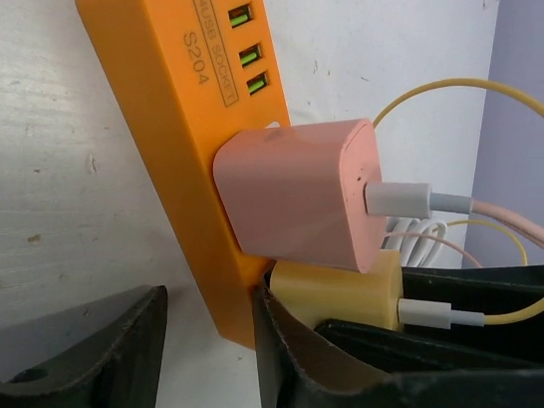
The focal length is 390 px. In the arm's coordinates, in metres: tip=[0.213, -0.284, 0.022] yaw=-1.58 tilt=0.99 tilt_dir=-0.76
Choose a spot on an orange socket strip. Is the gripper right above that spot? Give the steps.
Orange socket strip: pixel (186, 51)
Going straight down, the gripper lands at: (178, 282)
Offset right in the picture ≈ -0.022 m (measured in the arm's xy plane; from this camera angle, the point appears right of the landing spot)
Offset up in the picture ≈ 0.080 m
Picture right, in the arm's axes = (cos(yaw), sin(yaw)) = (cos(-1.58), sin(-1.58)) = (-0.009, -1.000)
Picture up, in the arm's axes = (-sin(yaw), cos(yaw)) = (1.000, -0.009)
Move = offset right · picture right + offset up · picture up = -0.022 · (-0.009, -1.000) + 0.080 · (1.000, -0.009) = (0.080, 0.021) m
New position = tip + move = (0.213, -0.284) + (0.080, 0.021) = (0.293, -0.263) m
Length of the move = √(0.080² + 0.021²) = 0.083 m
Lined up (within 0.02 m)? 0.083 ≥ 0.02, so no
